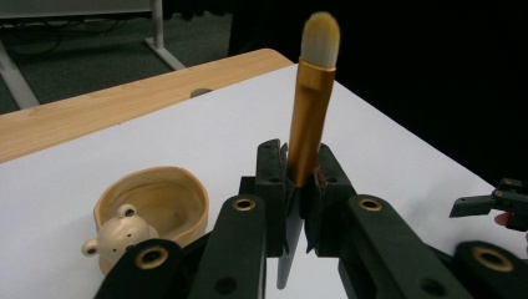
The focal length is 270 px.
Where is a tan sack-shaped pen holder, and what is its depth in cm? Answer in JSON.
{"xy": [152, 204], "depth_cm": 23.9}
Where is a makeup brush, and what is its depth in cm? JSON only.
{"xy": [319, 45], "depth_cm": 6.6}
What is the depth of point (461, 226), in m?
0.35
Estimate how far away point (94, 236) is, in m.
0.24
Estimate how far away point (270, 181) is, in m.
0.08
